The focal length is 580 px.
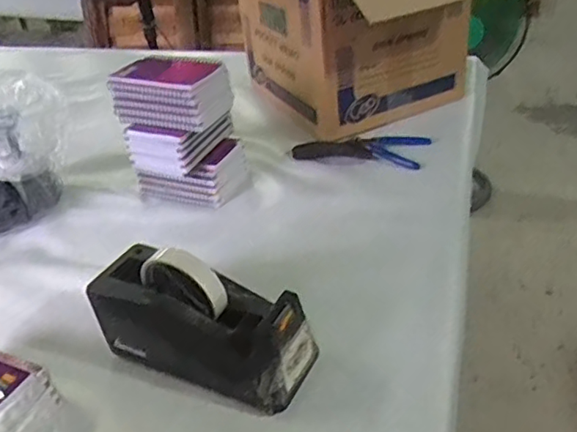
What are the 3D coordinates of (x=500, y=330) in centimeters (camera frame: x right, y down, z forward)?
(56.5, 30.6, 150.6)

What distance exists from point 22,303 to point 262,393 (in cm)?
32.2

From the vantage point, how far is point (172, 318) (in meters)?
0.519

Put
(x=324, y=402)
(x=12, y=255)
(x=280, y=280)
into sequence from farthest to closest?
(x=12, y=255), (x=280, y=280), (x=324, y=402)

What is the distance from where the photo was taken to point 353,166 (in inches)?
32.68

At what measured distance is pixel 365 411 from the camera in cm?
49.6

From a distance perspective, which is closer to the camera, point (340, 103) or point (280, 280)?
point (280, 280)

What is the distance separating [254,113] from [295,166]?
21.0 cm

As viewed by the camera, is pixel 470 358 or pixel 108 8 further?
pixel 108 8

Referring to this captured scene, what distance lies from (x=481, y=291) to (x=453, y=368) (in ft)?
3.570

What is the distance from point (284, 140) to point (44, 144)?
35.5 centimetres

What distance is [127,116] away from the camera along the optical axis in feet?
2.492

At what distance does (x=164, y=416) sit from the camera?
0.523 metres

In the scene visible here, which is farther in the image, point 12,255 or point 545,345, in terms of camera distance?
point 545,345

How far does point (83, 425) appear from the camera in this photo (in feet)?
1.746

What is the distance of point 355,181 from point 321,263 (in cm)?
19.4

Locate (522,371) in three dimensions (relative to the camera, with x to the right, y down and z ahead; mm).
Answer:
(601, 401, 1448)

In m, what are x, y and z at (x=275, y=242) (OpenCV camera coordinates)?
(-0.016, 0.032, 0.703)

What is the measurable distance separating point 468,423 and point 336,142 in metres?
0.806

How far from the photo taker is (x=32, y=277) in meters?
0.697

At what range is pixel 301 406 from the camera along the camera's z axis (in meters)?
0.511

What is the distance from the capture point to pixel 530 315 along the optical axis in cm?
152.3

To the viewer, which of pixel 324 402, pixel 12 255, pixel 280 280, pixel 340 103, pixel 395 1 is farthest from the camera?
pixel 395 1
